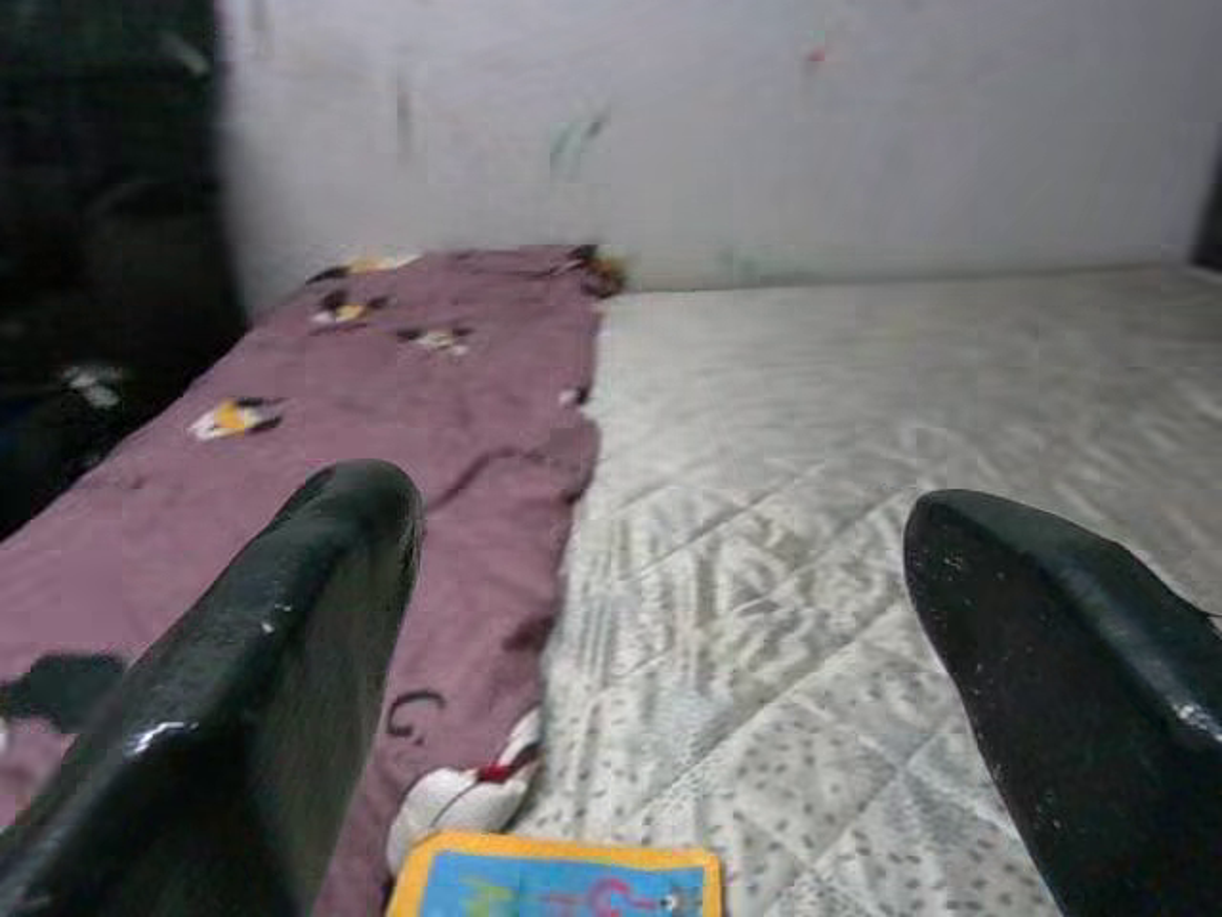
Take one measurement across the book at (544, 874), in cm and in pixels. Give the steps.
Physical span ≈ 18.7 cm
Opposite edges: (400, 874), (722, 874)
Span in the image = 722 - 400 = 322 px
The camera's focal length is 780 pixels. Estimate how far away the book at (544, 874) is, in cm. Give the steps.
Depth = focal length × physical span / span in the image = 780 × 18.7 / 322 = 45.3 cm
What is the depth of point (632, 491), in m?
0.83
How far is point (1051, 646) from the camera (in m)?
0.07
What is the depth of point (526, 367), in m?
1.10
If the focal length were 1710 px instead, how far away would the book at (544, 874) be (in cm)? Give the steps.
Depth = focal length × physical span / span in the image = 1710 × 18.7 / 322 = 99.3 cm
